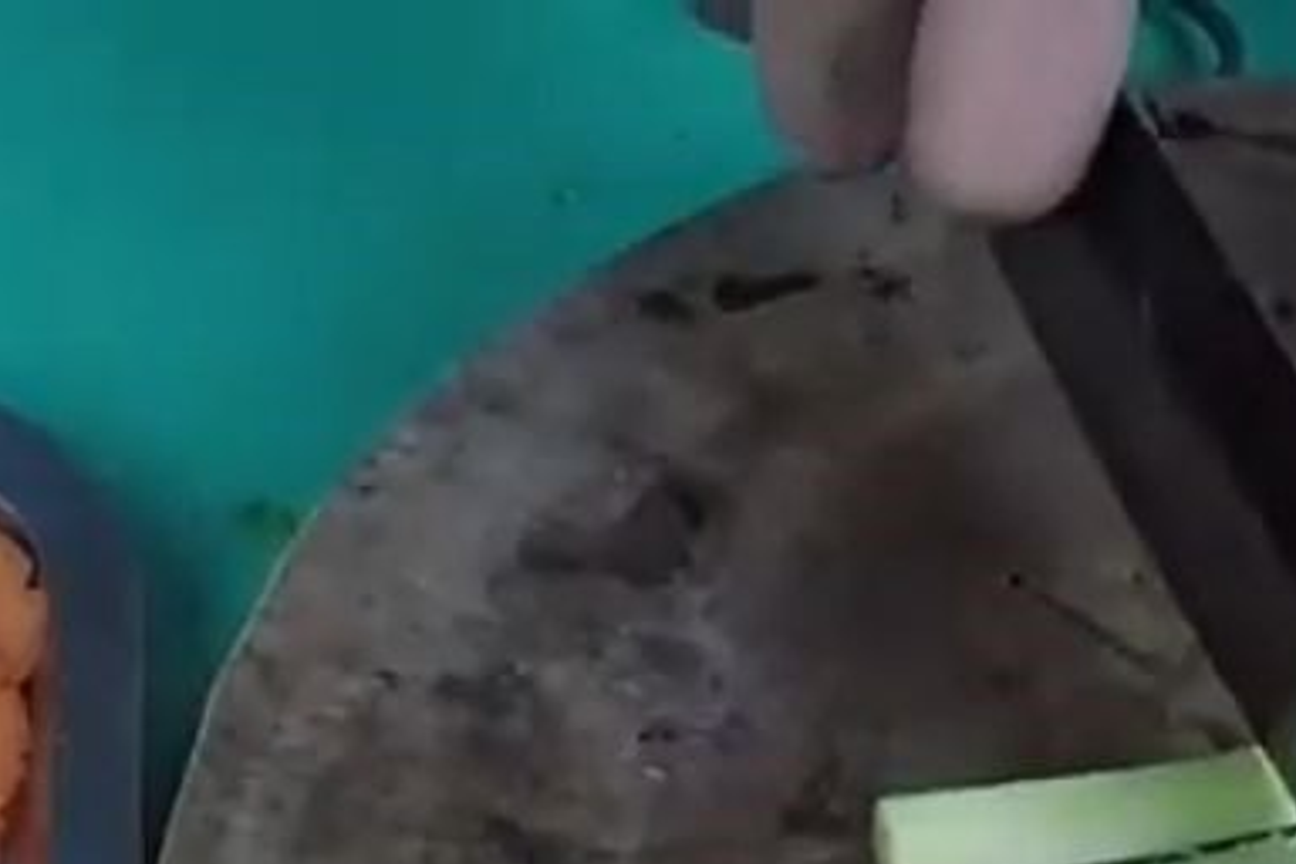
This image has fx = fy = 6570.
Query: How far away does the point at column 909, row 467 sit from the point where this was shot?
1: 96mm
2: 205mm
3: 941mm
4: 439mm
Result: 3
Query: How far away does the chopped green onion segment at column 1081, row 821 sit from the point where this was shot?
1: 917mm
2: 470mm
Result: 1
Query: what depth is the point at column 784, row 858 at
1: 423mm
2: 1993mm
3: 918mm
4: 195mm
Result: 3
Query: Let me know the depth of the point at column 1196, row 467.
1: 1665mm
2: 886mm
Result: 2
